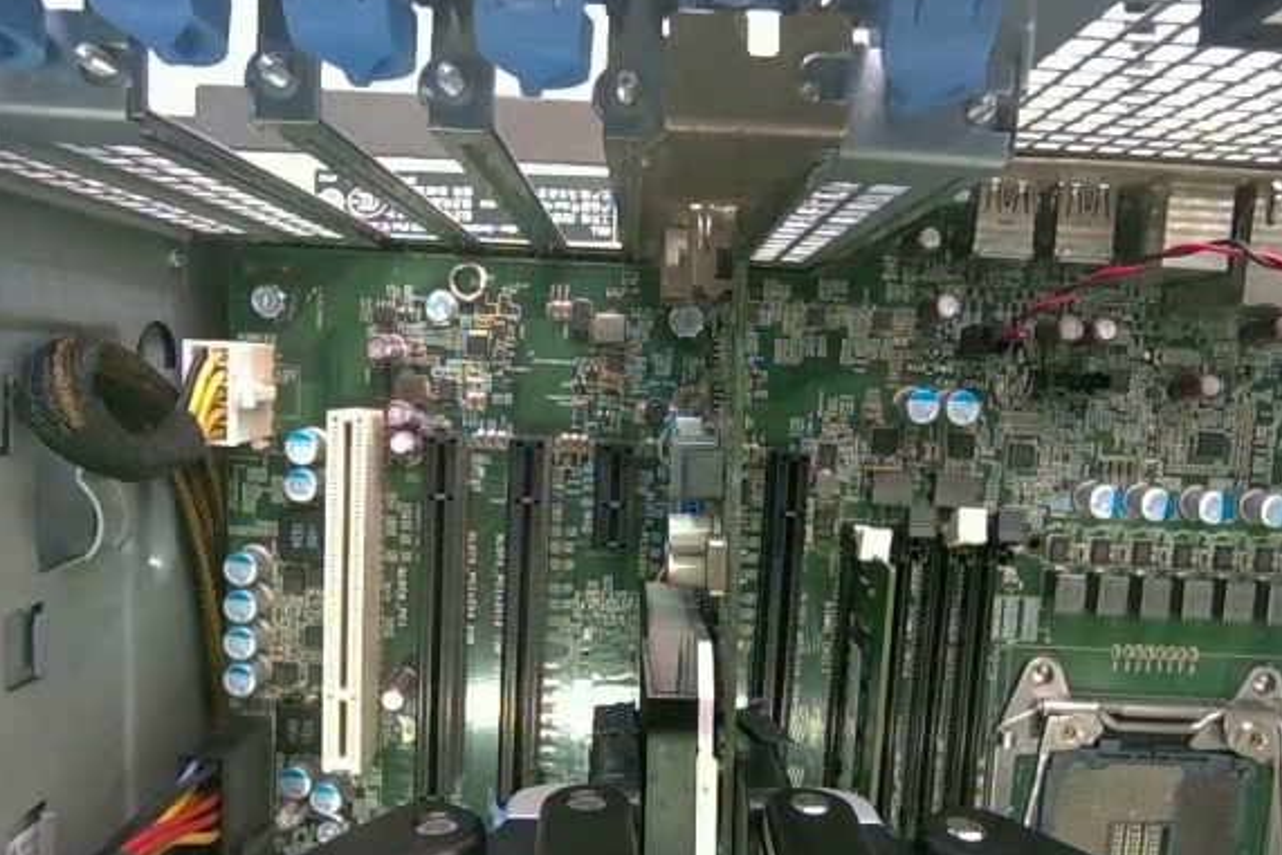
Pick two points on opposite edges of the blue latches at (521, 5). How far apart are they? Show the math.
Physical size: about 1.1 cm
Edges: (475, 8), (585, 3)
Apparent size = sqrt((585 - 475)^2 + (8 - 3)^2) = 110 px
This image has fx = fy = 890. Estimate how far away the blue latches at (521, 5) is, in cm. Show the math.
Distance from the camera = focal length * physical size / apparent size = 890 * 1.1 / 110 = 8.9 cm
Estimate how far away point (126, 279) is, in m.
0.181
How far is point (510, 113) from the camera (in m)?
0.105
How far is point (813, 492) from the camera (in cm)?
21.4
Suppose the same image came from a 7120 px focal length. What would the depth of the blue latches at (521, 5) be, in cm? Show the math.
Distance from the camera = focal length * physical size / apparent size = 7120 * 1.1 / 110 = 71.2 cm
